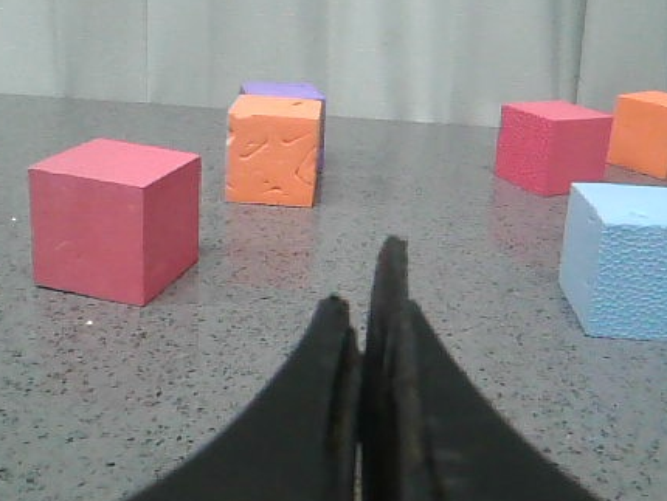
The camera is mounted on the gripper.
In this image, the depth of the surface at (574, 295) is roughly 386 mm.
In this image, the depth of the surface at (466, 59) is roughly 750 mm.
In this image, the depth of the surface at (82, 462) is roughly 269 mm.
In this image, the depth of the surface at (295, 300) is roughly 385 mm.
In this image, the depth of the surface at (256, 176) is roughly 504 mm.
In this image, the depth of the surface at (286, 450) is roughly 77 mm.
